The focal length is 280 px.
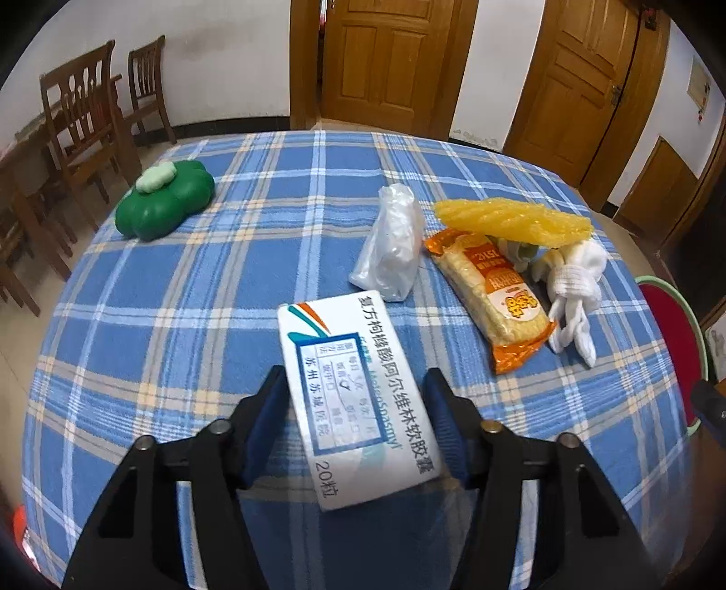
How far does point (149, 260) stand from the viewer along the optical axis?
15.8 cm

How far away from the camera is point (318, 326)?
11.9 cm

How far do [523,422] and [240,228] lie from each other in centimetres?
21.4

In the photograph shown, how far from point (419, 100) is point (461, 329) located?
184.6cm

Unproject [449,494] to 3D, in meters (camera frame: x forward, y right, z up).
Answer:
(0.096, 0.039, -0.085)

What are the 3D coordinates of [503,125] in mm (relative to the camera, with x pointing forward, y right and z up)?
(1259, 854, 1040)

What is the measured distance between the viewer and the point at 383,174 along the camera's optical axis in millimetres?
235

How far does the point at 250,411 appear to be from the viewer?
8.3 centimetres

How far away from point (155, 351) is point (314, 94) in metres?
1.938

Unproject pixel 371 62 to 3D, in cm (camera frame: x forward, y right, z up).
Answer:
(130.0, 7.4, 151.8)

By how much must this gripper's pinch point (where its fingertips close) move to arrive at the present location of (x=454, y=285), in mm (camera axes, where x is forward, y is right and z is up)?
(27, 56, 43)

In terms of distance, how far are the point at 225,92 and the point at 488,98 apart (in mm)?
1625

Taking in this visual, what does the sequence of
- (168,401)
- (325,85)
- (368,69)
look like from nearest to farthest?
1. (168,401)
2. (368,69)
3. (325,85)

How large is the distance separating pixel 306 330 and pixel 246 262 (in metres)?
0.075

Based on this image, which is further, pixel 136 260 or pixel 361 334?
pixel 136 260

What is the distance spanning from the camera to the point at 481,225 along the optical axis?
0.433ft

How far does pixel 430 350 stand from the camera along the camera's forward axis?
0.452 feet

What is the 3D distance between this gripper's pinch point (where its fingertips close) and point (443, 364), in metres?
0.043

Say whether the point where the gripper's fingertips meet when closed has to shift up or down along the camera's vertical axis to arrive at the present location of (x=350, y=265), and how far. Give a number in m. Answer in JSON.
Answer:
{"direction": "up", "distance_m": 0.055}

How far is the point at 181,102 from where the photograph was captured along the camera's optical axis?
1.299 meters

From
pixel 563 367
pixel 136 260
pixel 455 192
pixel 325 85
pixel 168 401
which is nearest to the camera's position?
pixel 168 401

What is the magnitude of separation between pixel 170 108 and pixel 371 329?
7.624 feet

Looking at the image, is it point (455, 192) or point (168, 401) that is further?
point (455, 192)

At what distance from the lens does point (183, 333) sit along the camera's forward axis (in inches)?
5.16

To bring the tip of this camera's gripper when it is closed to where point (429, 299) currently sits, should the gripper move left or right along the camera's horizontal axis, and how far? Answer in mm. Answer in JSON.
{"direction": "right", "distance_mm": 40}

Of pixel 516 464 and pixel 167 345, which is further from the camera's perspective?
pixel 167 345

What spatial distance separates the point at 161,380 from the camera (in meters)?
0.114
